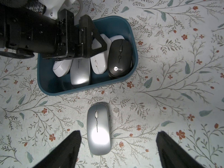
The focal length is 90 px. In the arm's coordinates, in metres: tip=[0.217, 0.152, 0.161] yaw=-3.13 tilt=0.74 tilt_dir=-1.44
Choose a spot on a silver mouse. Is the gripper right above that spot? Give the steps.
Silver mouse: at (98, 129)
Spot straight below the gripper: (127, 120)
Error right in the image ≈ -0.065 m
Error up in the image ≈ -0.017 m
Image right, in the arm's axes = (cos(yaw), sin(yaw)) = (cos(-3.13), sin(-3.13)) = (-1.000, -0.012)
Image up, in the arm's axes = (-sin(yaw), cos(yaw)) = (0.012, -1.000)
Move = error right * image right + error up * image up = -0.065 * (-1.000, -0.012) + (-0.017) * (0.012, -1.000) = (0.065, 0.018) m
Goal = tip + move = (0.217, 0.152) + (0.065, 0.018) = (0.282, 0.170) m
Length of the move = sqrt(0.065^2 + 0.018^2) = 0.067 m
Lined up (within 0.02 m)? 0.067 >= 0.02, so no
